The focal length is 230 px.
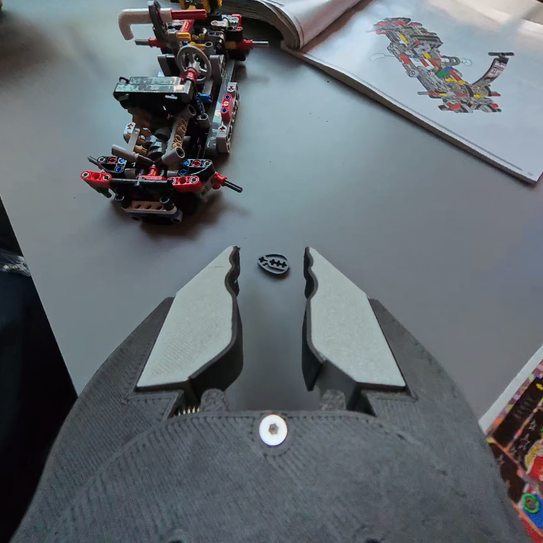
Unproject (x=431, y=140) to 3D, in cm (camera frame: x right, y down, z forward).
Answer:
(14.0, -11.5, 20.1)

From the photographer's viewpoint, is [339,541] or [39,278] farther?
[39,278]

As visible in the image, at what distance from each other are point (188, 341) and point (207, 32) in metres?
0.29

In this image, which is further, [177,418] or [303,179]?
[303,179]

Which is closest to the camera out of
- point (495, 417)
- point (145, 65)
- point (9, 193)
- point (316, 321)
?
point (316, 321)

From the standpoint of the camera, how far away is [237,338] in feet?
0.25

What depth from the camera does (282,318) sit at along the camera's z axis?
0.512 feet

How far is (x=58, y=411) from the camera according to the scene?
21.2 cm

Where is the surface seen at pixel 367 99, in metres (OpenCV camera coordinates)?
(0.092, -0.164, 0.221)

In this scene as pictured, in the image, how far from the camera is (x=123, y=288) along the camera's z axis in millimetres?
167

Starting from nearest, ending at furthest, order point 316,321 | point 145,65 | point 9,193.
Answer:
point 316,321 < point 9,193 < point 145,65

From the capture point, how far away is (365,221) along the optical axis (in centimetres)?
17.8

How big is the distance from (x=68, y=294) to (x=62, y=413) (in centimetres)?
13.2

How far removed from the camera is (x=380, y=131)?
207mm

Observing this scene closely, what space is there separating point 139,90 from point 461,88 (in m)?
0.28

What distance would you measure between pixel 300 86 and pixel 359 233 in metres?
0.17

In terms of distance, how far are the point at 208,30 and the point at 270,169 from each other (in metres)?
0.17

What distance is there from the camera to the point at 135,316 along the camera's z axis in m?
0.16

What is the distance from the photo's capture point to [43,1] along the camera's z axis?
0.964ft

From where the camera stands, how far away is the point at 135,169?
16.9 cm

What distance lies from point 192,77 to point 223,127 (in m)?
0.04

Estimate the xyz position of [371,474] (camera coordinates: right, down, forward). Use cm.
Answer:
(1.9, 3.8, 4.4)
